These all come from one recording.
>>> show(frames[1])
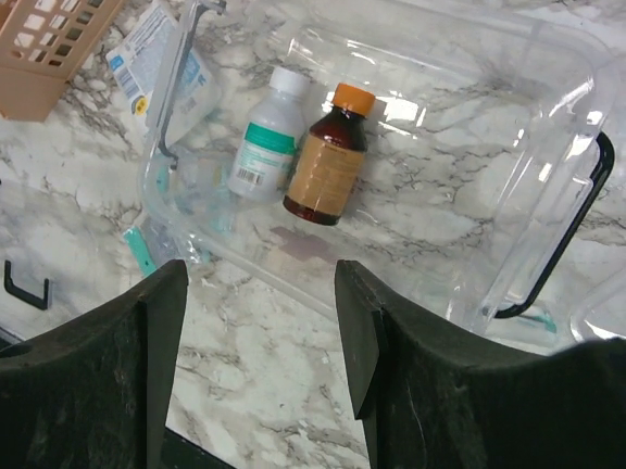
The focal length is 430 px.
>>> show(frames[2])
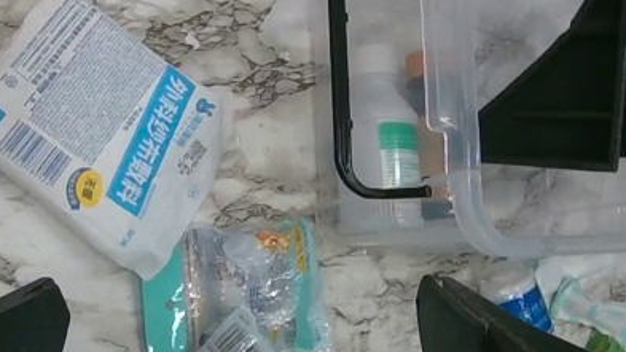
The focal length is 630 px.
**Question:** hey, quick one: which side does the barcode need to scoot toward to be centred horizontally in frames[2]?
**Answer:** right

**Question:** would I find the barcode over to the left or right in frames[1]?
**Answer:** left

